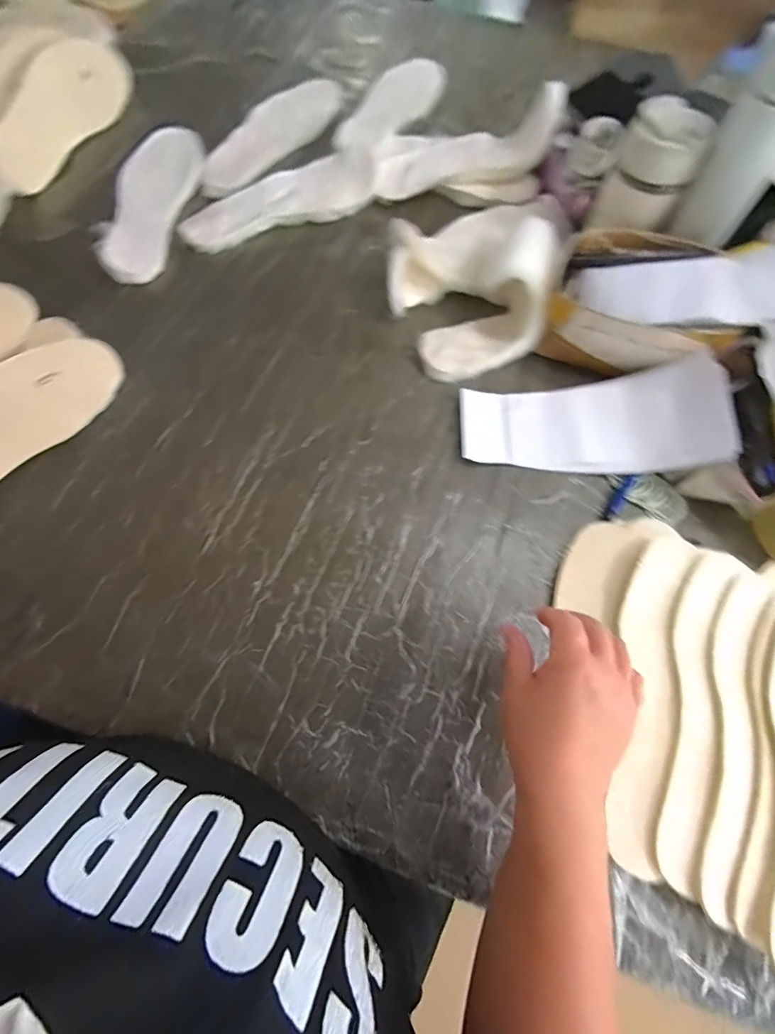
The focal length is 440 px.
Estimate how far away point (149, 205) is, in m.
0.574
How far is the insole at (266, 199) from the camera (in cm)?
58.4
